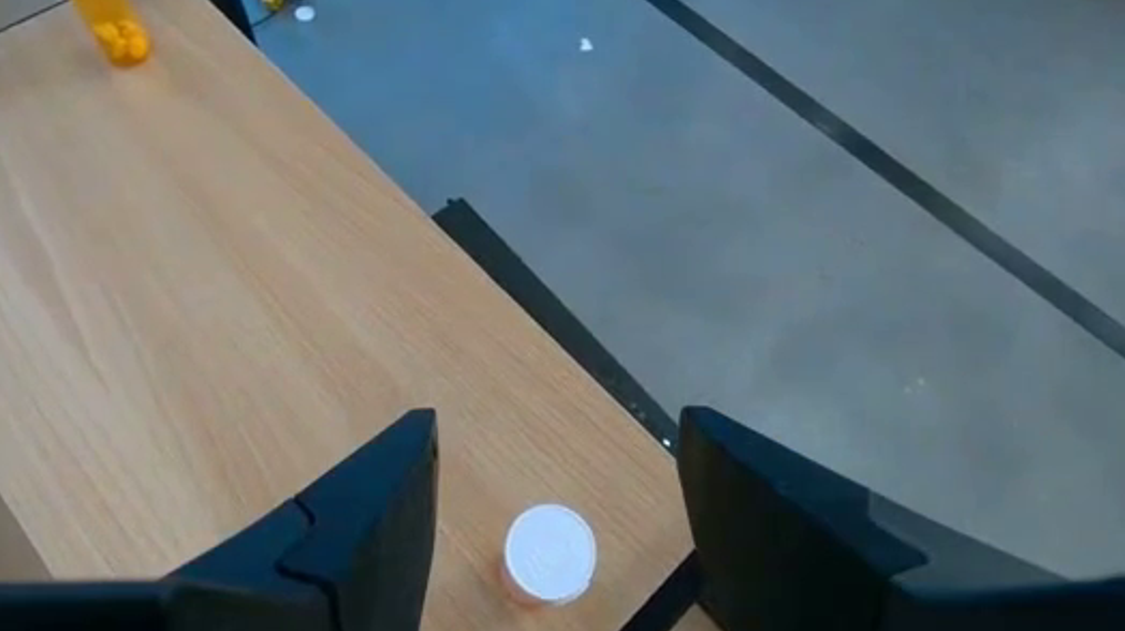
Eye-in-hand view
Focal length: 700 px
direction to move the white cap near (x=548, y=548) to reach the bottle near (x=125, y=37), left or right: left
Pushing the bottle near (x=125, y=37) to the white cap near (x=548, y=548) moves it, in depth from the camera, closer
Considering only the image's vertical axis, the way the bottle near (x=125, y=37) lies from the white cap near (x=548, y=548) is up.
